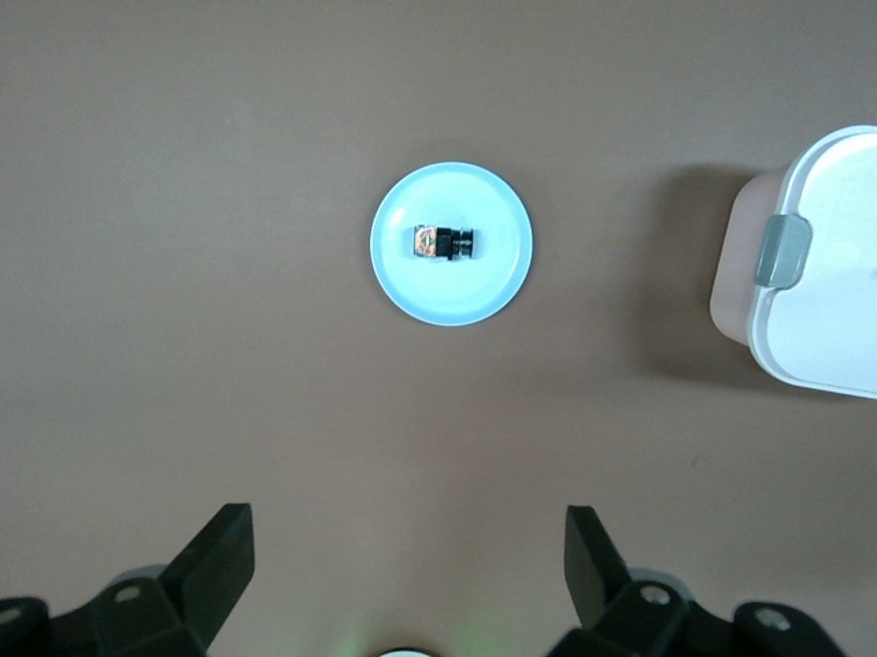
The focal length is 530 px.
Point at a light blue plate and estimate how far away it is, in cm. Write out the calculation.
Pixel: (448, 195)
Edges: (370, 244), (532, 244)
Size in the image = 532 - 370 = 162 px
Real size ~ 18.6 cm
Depth = focal length * real size / size in the image = 530 * 18.6 / 162 = 60.9 cm
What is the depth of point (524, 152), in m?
0.607
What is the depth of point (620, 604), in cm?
10.3
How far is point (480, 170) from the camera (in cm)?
59.4
